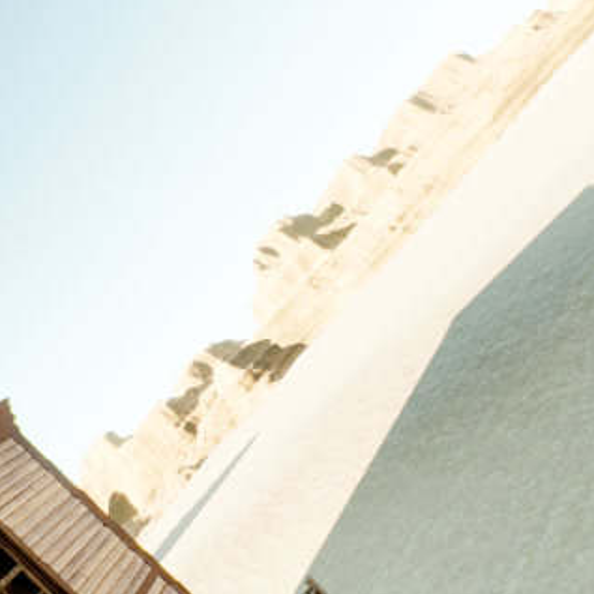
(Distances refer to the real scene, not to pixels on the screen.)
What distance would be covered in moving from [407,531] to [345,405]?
1727 cm

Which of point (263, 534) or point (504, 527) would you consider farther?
point (263, 534)

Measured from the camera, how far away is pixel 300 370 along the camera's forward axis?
7513 centimetres

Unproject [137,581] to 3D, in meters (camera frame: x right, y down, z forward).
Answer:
(-2.23, 4.00, 7.84)

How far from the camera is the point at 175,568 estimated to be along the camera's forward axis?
3373 centimetres

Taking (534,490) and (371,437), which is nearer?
(534,490)

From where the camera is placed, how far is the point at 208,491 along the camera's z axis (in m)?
52.5

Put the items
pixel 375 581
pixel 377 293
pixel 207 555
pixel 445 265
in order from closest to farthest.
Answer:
pixel 375 581, pixel 207 555, pixel 445 265, pixel 377 293

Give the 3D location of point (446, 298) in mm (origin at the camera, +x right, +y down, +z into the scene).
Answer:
(6925, 249, 29739)

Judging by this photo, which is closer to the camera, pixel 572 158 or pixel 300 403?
pixel 572 158

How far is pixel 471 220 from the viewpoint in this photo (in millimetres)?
47105

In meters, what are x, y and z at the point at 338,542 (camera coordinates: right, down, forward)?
(1.01, 6.33, 15.07)

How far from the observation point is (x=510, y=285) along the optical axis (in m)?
21.6

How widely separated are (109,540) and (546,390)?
8923 mm

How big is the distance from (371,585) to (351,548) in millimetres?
2464

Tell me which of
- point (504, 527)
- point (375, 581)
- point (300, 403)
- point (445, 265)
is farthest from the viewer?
point (300, 403)

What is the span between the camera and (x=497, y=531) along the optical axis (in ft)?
31.8

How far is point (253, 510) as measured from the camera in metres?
27.8

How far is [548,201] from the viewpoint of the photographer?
28.1m

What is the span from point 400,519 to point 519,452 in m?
3.28

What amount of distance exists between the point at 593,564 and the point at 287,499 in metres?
17.5

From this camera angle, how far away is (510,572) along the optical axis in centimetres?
855

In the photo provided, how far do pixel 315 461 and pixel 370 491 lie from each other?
9.02 meters
